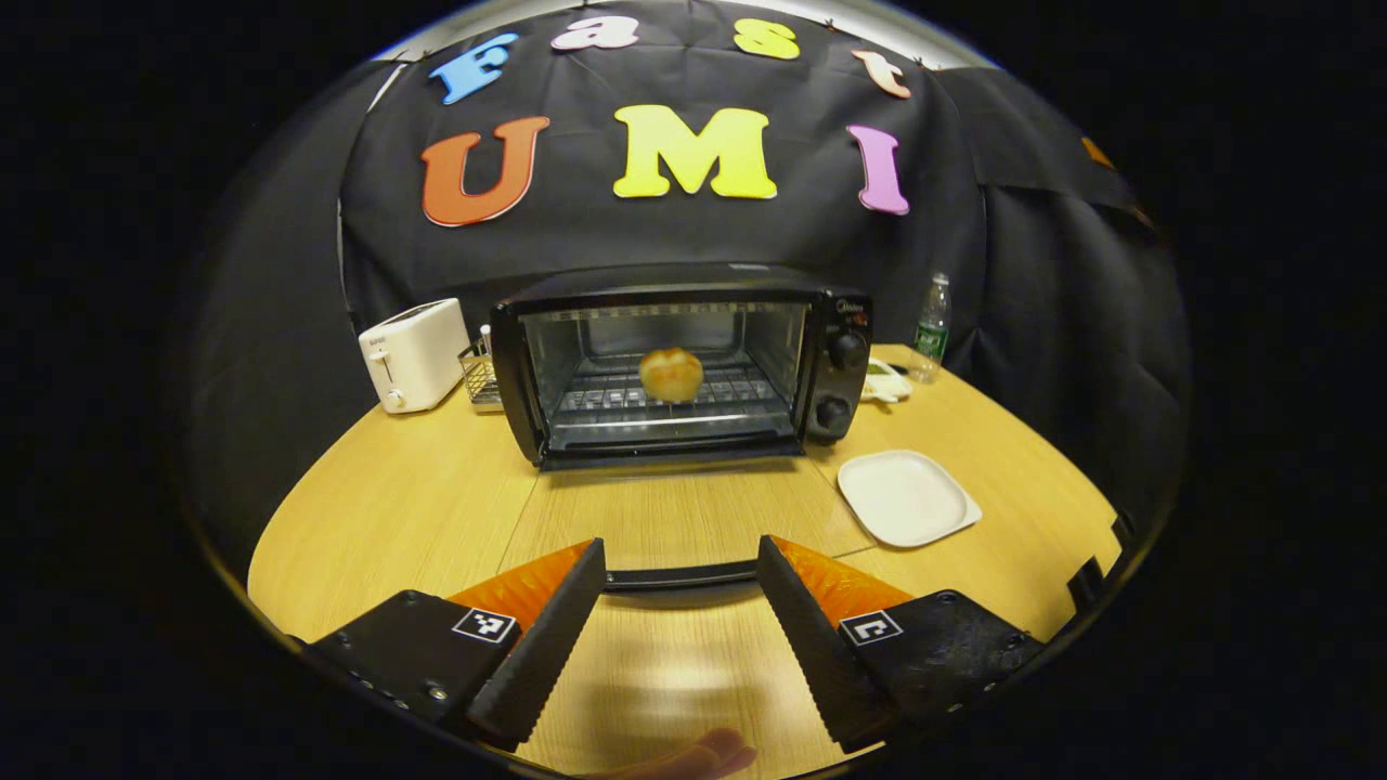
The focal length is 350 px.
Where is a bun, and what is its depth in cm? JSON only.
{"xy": [672, 369], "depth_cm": 35.3}
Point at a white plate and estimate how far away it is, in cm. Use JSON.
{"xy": [912, 505], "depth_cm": 27.6}
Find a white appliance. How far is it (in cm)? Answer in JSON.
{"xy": [416, 342], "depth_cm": 39.2}
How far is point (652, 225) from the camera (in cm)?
64.6
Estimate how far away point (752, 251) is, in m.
0.70
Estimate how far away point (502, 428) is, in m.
0.41
